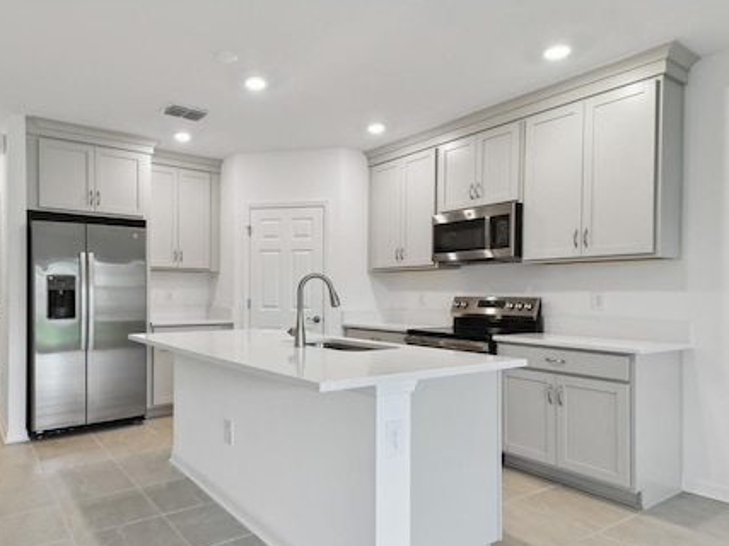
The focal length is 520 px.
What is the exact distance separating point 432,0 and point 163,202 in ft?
10.8

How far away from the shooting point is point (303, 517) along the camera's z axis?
207 cm

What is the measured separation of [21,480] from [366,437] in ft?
8.03

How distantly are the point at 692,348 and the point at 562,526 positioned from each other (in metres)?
1.36

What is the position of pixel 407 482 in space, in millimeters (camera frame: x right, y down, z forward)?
(140, 733, 1818)

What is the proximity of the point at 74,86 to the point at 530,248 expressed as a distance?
10.7 feet

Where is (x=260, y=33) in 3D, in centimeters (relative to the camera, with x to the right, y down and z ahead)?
(-56, -126, 271)

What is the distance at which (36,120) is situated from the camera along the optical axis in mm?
3783

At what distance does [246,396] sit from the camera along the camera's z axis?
2497mm

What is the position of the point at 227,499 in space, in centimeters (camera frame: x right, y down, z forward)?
(-72, 119, 260)

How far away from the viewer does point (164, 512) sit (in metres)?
2.52

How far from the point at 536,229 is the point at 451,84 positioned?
3.70 ft

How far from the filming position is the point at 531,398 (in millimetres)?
3327

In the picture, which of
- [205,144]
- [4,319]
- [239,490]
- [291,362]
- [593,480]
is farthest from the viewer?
[205,144]

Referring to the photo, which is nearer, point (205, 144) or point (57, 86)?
point (57, 86)

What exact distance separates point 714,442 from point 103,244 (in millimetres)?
4361

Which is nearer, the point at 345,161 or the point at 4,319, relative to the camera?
the point at 4,319

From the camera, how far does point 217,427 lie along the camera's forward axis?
2.76 meters

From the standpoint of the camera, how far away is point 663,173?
319 cm

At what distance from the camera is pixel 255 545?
7.38 ft

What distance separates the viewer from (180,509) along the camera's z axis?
8.43 feet

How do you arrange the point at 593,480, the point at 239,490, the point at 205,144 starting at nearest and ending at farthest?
1. the point at 239,490
2. the point at 593,480
3. the point at 205,144
